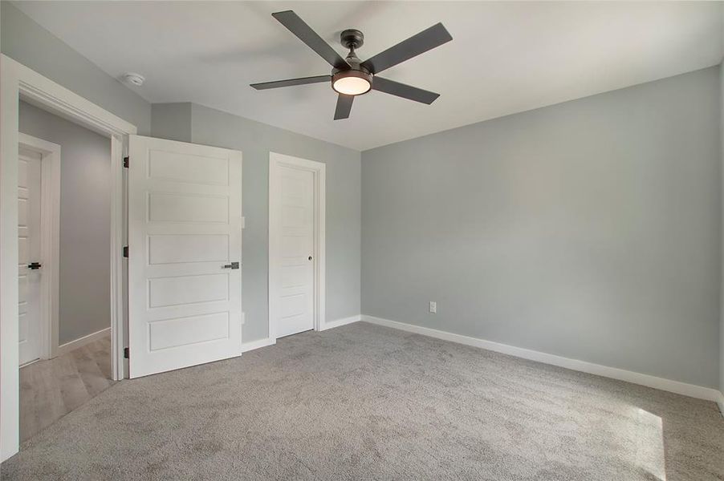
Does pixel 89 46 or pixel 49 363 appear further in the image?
pixel 49 363

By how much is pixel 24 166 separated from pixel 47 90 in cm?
180

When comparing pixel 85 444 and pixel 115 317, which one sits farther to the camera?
pixel 115 317

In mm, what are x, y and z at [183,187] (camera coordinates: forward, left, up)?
(2916, 1626, 479)

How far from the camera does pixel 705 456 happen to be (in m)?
1.78

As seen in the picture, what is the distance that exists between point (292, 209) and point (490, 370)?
282 cm

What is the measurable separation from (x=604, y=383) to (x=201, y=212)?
3803mm

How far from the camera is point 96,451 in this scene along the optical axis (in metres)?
1.79

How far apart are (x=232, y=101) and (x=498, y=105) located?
2541mm

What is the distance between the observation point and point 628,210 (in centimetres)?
267

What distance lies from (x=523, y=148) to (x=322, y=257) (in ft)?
8.61

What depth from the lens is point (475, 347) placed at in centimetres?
352

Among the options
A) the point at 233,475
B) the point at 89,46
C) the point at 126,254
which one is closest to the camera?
the point at 233,475

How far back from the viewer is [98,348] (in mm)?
3549

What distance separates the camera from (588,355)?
2.85m

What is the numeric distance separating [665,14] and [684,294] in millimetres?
1967

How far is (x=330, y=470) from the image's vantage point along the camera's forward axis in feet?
5.42

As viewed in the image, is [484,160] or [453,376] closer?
[453,376]

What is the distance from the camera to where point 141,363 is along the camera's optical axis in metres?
2.72

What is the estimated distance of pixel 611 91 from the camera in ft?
9.02

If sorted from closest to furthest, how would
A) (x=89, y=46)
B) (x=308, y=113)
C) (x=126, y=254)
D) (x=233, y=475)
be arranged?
1. (x=233, y=475)
2. (x=89, y=46)
3. (x=126, y=254)
4. (x=308, y=113)

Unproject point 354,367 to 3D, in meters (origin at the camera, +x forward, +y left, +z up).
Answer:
(2.98, 0.07, -1.18)

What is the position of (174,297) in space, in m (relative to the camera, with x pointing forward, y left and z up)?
(2.87, 1.68, -0.51)
